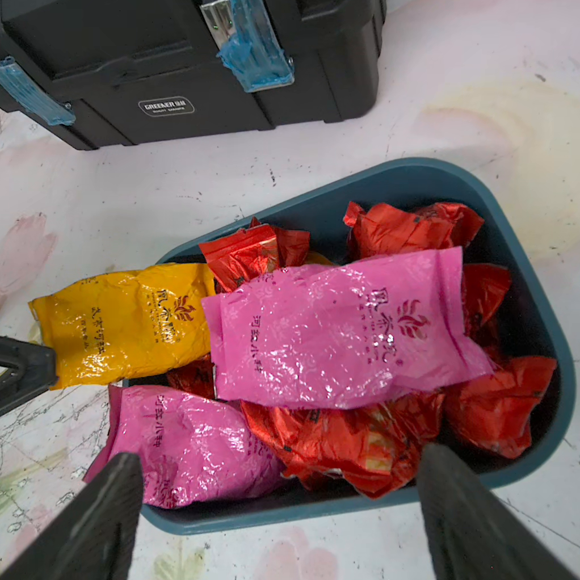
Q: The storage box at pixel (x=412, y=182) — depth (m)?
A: 0.239 metres.
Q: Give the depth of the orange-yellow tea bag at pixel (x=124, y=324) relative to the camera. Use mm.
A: 239 millimetres.
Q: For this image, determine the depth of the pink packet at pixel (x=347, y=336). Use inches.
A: 6.8 inches.
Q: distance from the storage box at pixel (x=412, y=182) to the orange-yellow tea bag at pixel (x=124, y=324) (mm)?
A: 198 millimetres.
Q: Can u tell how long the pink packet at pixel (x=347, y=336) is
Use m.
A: 0.124 metres.
